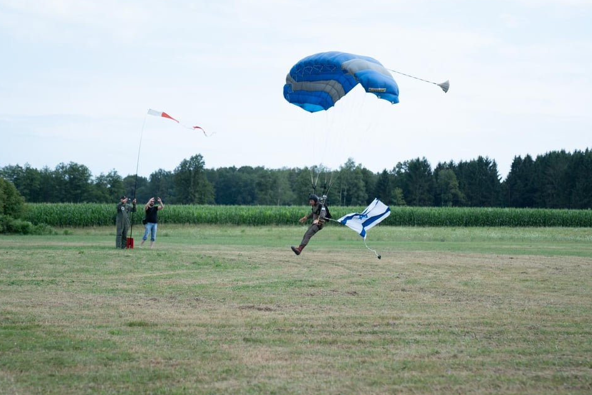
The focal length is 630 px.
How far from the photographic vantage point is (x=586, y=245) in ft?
104

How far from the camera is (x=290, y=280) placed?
14331 mm

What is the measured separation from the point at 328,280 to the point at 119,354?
768 cm

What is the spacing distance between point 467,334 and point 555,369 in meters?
1.89

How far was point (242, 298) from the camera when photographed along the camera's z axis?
11.7 m

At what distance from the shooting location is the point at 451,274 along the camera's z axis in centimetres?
1597

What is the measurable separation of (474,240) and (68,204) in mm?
31596

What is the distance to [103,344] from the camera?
776cm

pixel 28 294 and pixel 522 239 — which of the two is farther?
pixel 522 239

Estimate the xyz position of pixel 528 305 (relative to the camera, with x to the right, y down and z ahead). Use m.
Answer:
(4.15, 1.92, 11.11)

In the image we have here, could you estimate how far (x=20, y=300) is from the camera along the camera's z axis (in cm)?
1112

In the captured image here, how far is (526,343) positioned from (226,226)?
42.7 m

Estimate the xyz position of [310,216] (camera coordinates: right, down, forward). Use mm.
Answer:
(352, 447, 15008)

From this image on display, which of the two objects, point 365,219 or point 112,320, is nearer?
point 112,320

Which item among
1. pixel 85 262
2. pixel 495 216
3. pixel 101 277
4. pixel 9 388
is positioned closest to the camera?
pixel 9 388

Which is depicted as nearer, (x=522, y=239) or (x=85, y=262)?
(x=85, y=262)

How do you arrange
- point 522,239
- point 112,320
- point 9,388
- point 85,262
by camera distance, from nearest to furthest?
point 9,388 → point 112,320 → point 85,262 → point 522,239

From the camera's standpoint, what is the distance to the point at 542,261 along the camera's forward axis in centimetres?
2013

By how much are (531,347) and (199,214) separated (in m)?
43.7

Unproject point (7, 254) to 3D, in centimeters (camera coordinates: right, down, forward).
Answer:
(-875, 174, 1937)

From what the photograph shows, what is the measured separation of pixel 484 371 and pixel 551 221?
197ft

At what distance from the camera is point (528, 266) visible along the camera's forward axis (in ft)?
59.6

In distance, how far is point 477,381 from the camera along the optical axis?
629 cm
